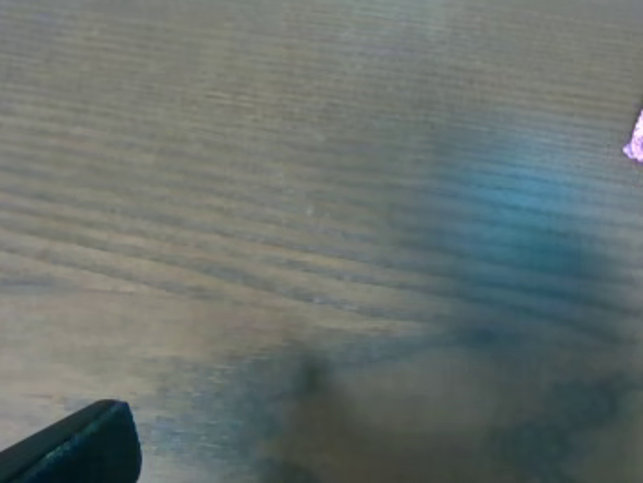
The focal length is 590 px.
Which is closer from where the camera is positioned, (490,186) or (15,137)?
(490,186)

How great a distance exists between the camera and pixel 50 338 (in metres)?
0.194

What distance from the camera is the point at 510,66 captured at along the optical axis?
227 millimetres

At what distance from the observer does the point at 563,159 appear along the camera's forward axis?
0.676ft

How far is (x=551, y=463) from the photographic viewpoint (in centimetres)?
16.3

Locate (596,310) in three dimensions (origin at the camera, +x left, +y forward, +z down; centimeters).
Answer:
(-8.8, 18.0, 2.2)

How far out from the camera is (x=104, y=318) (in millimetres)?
195

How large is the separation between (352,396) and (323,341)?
1.9 cm

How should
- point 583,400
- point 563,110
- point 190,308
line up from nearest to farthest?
1. point 583,400
2. point 190,308
3. point 563,110

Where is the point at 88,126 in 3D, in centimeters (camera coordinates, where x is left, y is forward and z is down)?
(8.4, 22.9, -4.2)

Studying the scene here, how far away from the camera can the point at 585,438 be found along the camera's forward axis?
0.539ft

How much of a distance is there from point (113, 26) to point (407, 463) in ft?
0.665

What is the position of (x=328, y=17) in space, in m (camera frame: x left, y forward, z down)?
(-0.003, 0.245, -0.093)

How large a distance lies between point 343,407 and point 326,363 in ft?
0.046

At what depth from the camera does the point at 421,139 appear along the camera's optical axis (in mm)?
214

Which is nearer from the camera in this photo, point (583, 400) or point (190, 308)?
point (583, 400)

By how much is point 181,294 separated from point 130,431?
97 mm

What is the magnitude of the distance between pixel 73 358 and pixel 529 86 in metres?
0.185

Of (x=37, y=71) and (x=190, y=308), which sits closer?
(x=190, y=308)

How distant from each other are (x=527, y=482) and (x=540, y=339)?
0.042 meters

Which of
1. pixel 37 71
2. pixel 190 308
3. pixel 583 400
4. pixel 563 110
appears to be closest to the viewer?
pixel 583 400

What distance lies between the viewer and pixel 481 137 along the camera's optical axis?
8.38 inches

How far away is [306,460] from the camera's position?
0.170 meters
